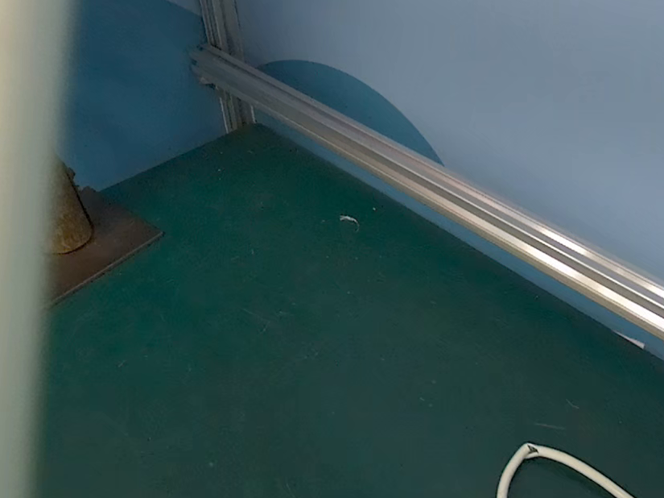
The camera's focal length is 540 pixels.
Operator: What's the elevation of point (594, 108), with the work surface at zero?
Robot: 0.183 m
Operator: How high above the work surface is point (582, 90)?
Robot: 0.193 m
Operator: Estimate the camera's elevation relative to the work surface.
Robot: 0.384 m
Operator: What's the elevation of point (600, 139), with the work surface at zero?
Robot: 0.162 m
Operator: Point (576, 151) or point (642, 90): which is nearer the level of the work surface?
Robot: point (576, 151)
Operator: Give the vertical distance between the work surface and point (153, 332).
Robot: 0.000 m
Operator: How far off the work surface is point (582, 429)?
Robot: 0.000 m
